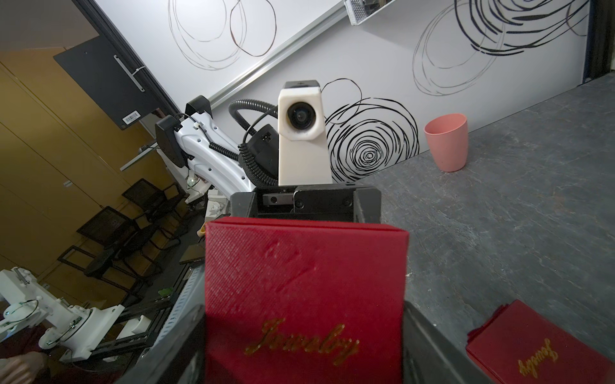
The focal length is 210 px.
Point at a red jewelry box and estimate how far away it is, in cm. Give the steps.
Pixel: (304, 283)
Opposite edges: (205, 299), (402, 305)
Size in pixels = sqrt((402 - 205)**2 + (305 - 299)**2) = 197 px
Real size ~ 7.5 cm
Distance = focal length * real size / size in pixels = 210 * 7.5 / 197 = 8.0 cm
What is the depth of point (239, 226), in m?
0.08
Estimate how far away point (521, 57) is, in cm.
52.3
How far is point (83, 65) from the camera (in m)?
0.64
